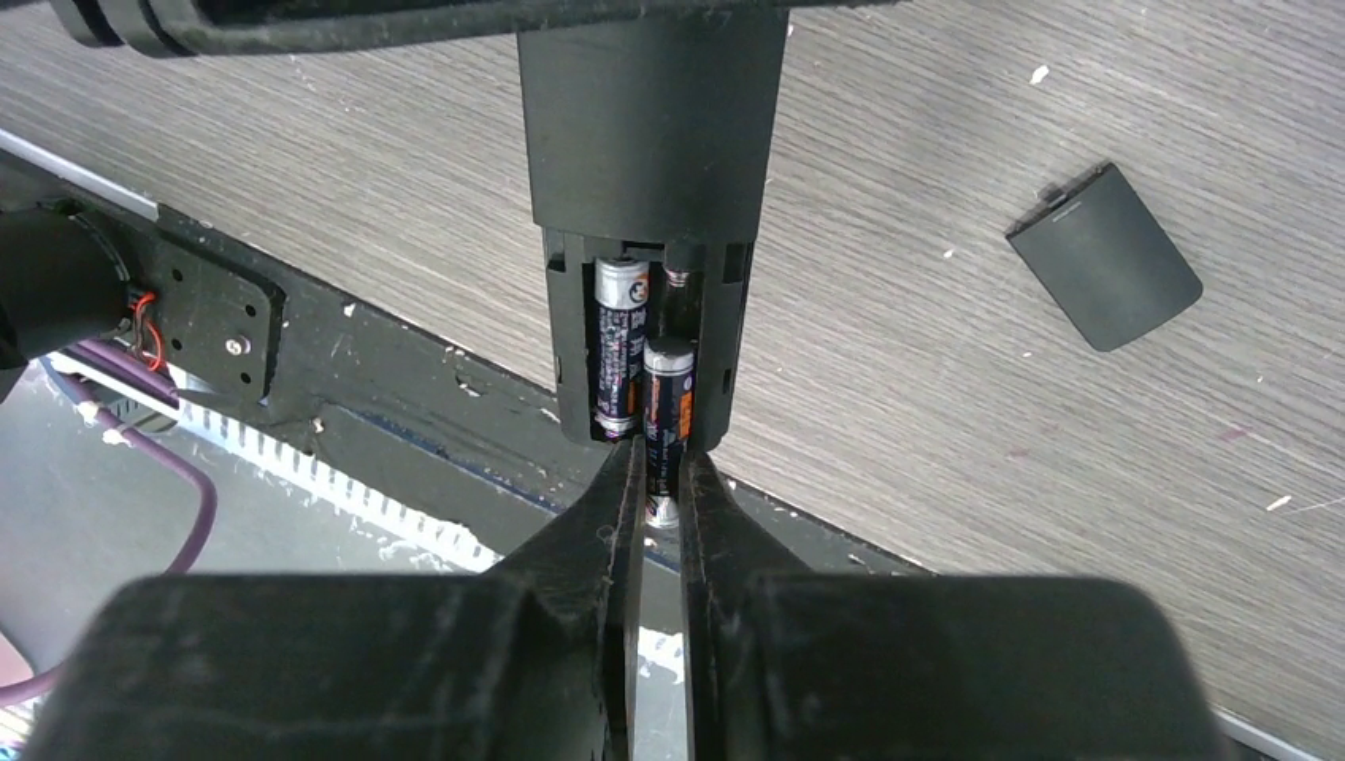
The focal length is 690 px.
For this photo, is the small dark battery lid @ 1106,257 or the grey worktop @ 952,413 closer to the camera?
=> the small dark battery lid
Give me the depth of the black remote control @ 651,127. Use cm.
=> 10.0 cm
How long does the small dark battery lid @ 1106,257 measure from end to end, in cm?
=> 6.1 cm
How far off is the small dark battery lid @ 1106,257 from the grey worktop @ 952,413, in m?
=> 0.078 m
